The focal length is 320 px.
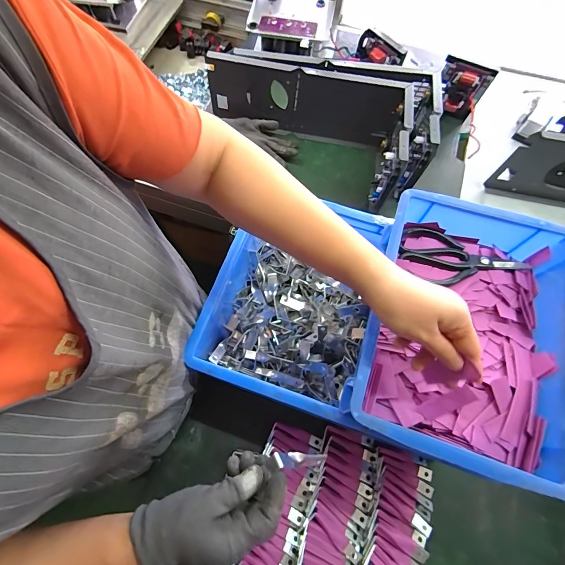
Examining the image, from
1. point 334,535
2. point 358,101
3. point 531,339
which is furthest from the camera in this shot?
point 358,101

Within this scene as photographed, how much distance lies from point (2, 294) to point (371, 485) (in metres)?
0.519

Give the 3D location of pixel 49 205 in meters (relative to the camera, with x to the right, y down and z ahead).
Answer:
(-0.142, -0.046, 0.184)

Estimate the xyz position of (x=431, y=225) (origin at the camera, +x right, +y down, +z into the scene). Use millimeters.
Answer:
(199, -78, 454)

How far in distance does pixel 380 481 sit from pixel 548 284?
0.349 metres

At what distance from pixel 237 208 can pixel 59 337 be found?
0.195 m

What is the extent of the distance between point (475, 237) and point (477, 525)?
408 millimetres

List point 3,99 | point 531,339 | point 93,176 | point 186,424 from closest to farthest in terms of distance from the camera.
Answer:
1. point 3,99
2. point 93,176
3. point 531,339
4. point 186,424

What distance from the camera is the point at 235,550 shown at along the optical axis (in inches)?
10.75

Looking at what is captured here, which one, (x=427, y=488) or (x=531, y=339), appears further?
(x=427, y=488)

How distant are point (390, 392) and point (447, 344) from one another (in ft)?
0.338

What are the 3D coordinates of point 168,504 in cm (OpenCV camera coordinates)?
(-10.7, 20.6, 29.2)

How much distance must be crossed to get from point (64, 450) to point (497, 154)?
38.79 inches

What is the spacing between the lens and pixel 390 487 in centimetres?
48.6

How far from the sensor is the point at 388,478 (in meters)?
0.490

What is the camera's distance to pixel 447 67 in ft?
2.262

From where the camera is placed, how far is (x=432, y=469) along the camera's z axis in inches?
20.08

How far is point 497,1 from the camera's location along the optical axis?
105.1 cm

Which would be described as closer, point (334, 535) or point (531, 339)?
point (531, 339)

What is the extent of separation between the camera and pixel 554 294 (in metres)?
0.411

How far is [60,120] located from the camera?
0.189m

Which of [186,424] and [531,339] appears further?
[186,424]

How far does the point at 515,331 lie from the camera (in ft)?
1.327
